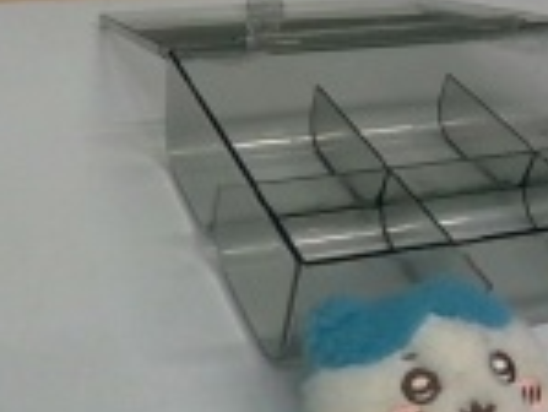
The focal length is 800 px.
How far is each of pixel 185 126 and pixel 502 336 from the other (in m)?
0.130

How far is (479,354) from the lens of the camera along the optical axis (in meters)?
0.197

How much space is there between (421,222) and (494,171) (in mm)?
36

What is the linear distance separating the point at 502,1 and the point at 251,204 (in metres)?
0.320

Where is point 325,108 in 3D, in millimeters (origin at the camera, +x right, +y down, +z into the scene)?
(19, -38, 317)

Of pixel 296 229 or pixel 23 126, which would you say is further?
pixel 23 126

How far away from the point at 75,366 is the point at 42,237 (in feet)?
0.195

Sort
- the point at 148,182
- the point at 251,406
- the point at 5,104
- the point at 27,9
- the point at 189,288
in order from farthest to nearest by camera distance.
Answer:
the point at 27,9 > the point at 5,104 > the point at 148,182 > the point at 189,288 > the point at 251,406

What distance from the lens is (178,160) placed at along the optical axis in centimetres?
29.6

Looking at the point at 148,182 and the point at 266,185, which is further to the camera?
the point at 148,182

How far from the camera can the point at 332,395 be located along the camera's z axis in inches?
7.47

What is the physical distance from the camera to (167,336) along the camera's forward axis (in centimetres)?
23.7

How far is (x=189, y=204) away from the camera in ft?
0.956

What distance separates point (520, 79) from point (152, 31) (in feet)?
0.568

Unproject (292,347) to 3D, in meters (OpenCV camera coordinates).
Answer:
(0.004, 0.039, 0.223)

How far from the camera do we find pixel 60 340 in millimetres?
229

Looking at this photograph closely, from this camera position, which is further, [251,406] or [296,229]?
[296,229]

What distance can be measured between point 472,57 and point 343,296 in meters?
0.172

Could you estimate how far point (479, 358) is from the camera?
0.196m

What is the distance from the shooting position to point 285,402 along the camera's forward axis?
224mm

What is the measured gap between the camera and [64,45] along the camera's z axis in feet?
1.247

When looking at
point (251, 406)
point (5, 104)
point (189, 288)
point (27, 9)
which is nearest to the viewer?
point (251, 406)

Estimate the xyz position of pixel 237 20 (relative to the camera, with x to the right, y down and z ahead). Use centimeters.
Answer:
(-2.0, -9.7, 42.2)
